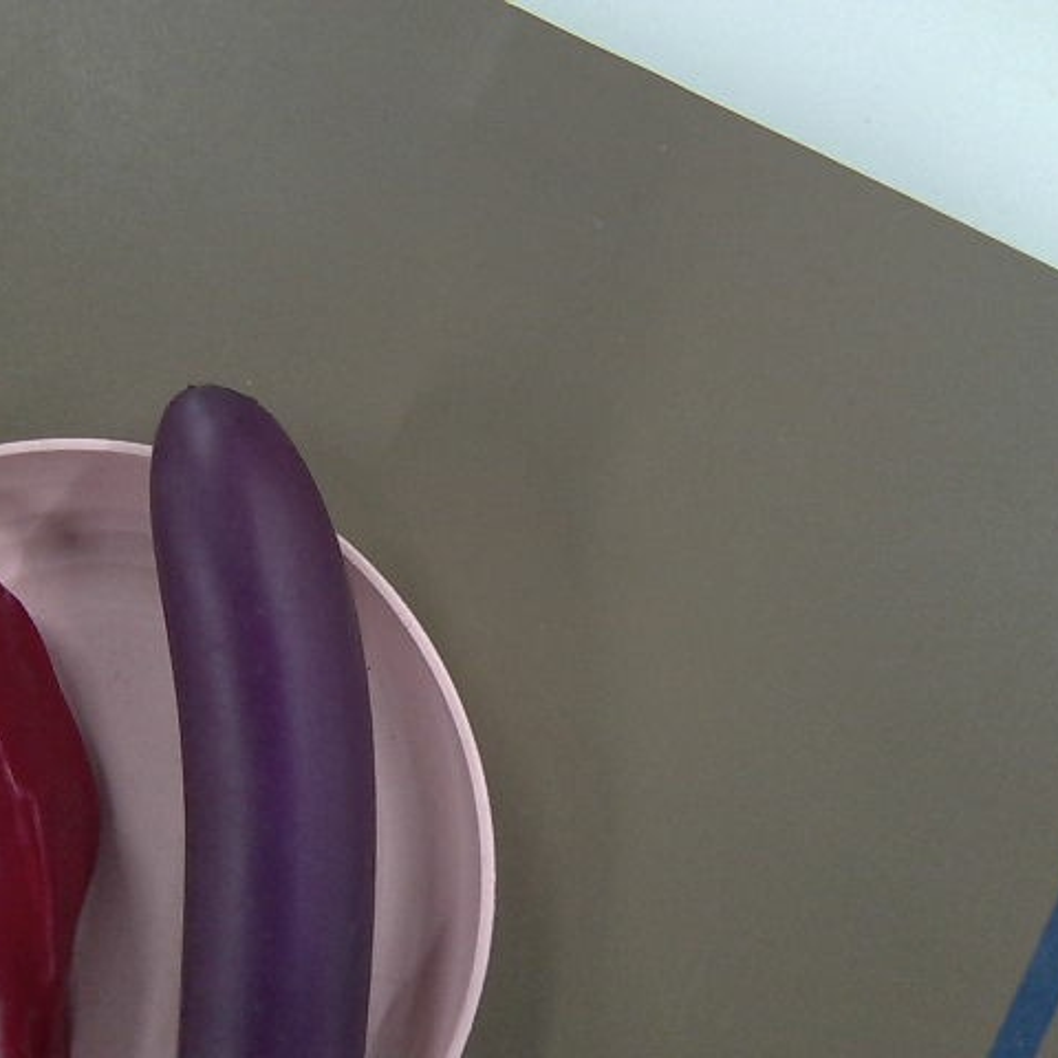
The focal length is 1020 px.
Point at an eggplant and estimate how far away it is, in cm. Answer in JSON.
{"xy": [254, 589], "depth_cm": 20.6}
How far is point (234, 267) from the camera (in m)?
0.277
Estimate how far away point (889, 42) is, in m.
0.300
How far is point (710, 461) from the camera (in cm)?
26.6
